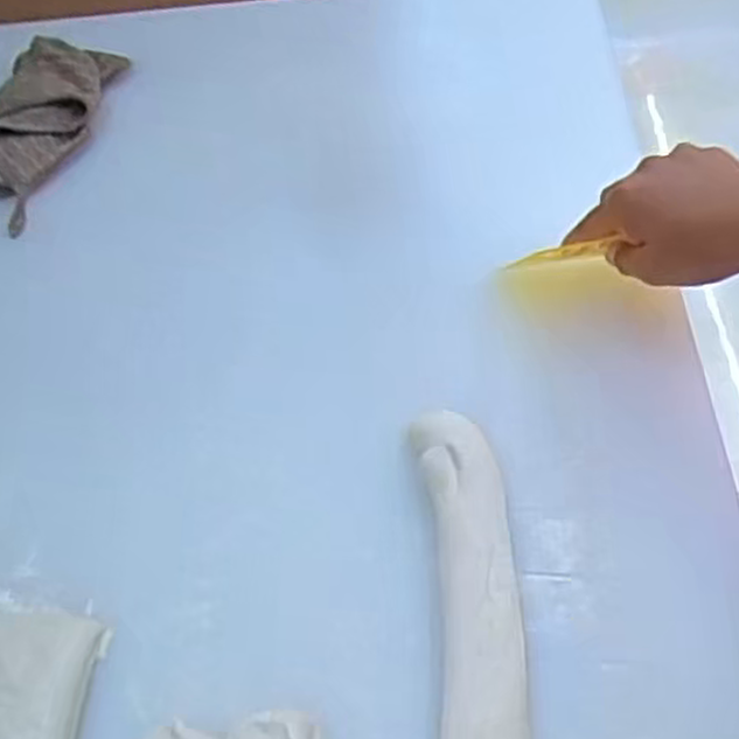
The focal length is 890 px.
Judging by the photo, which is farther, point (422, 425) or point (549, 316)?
point (549, 316)

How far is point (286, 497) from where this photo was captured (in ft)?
1.67

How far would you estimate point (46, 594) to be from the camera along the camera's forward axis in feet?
1.59

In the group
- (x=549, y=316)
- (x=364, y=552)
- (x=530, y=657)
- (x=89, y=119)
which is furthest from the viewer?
(x=89, y=119)

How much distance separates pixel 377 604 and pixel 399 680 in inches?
1.50

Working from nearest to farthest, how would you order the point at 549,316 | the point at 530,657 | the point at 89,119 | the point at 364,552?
the point at 530,657
the point at 364,552
the point at 549,316
the point at 89,119

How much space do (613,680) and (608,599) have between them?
0.04 metres

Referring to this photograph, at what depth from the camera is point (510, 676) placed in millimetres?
410

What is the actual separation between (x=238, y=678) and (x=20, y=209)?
0.42m

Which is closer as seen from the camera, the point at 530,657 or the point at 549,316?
the point at 530,657

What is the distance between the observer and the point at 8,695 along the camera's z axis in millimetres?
438

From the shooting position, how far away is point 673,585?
1.447 feet

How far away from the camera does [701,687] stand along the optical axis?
40.7cm

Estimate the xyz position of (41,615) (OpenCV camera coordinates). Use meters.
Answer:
(-0.165, 0.123, 0.472)

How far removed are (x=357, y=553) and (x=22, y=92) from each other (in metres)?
0.53

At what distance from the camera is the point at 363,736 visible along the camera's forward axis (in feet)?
1.36

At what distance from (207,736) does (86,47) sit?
0.60 meters

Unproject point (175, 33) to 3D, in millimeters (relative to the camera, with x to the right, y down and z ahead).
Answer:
(-183, -319, 835)

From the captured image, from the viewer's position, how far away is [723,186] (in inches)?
17.45

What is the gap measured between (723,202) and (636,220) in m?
0.05

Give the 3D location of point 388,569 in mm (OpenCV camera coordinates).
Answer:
(10, 100, 455)

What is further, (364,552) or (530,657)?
(364,552)

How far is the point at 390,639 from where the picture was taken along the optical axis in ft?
1.43
